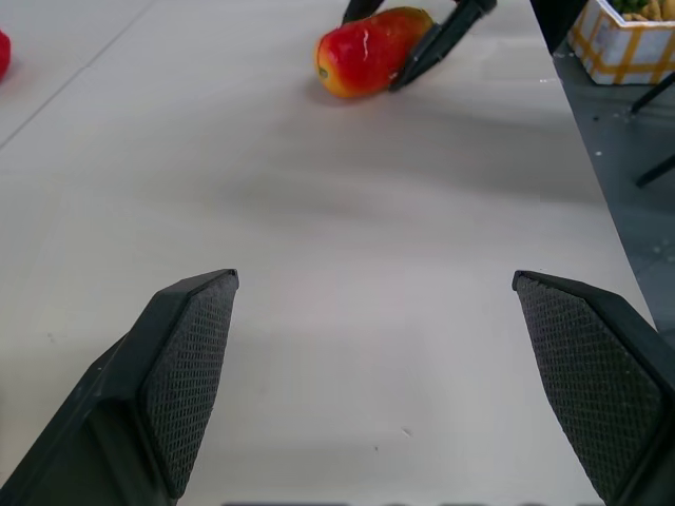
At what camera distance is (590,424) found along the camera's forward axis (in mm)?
73

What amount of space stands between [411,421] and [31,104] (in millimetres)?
361

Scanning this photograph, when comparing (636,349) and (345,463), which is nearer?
(636,349)

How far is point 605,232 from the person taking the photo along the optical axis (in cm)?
20.9

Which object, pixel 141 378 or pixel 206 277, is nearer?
pixel 141 378

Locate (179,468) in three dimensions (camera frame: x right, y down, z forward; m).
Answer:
(-0.026, 0.036, 0.069)

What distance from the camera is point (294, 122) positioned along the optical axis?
28.0cm

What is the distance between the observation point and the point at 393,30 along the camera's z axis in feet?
0.880

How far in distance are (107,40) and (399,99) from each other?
0.292m

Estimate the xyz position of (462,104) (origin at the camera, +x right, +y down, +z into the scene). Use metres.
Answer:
(0.086, -0.104, 0.286)

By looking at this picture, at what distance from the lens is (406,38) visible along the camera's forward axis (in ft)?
0.892

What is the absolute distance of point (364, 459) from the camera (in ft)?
0.453

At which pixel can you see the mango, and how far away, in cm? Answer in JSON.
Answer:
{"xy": [368, 51], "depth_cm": 26.1}

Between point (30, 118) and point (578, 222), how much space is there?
37.5 centimetres

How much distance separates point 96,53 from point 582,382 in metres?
0.446

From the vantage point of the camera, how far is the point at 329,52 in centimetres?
26.1

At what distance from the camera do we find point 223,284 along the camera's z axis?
3.65 inches

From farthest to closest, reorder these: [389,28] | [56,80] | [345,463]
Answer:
1. [56,80]
2. [389,28]
3. [345,463]
